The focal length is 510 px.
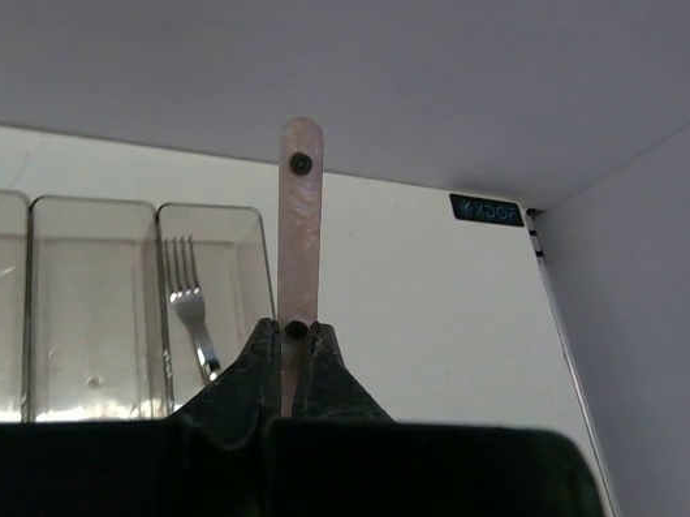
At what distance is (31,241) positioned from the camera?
1.177 feet

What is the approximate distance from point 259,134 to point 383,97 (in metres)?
0.112

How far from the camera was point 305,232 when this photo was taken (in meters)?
0.122

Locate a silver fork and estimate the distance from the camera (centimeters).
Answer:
(192,305), 39.5 centimeters

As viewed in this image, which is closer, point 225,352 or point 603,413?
point 225,352

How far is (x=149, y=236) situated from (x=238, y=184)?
0.349 feet

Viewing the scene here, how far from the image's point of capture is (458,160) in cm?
54.7

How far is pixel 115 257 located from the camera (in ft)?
1.269

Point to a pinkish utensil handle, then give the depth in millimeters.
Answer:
(300,219), 121 millimeters

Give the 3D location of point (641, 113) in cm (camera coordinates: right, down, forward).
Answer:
(28.9, -14.1, 51.6)

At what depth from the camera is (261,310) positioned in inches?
16.57

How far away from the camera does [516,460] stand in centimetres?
3.3

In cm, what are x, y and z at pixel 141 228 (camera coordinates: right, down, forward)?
(-15.6, -2.3, 38.4)

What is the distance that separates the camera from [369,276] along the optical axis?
1.623 feet

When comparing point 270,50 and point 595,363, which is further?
point 595,363

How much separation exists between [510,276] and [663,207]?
17.2 cm

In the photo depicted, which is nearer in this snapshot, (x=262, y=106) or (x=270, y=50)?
(x=270, y=50)

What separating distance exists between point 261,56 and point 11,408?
0.294m

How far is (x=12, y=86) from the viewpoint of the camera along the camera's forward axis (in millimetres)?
354
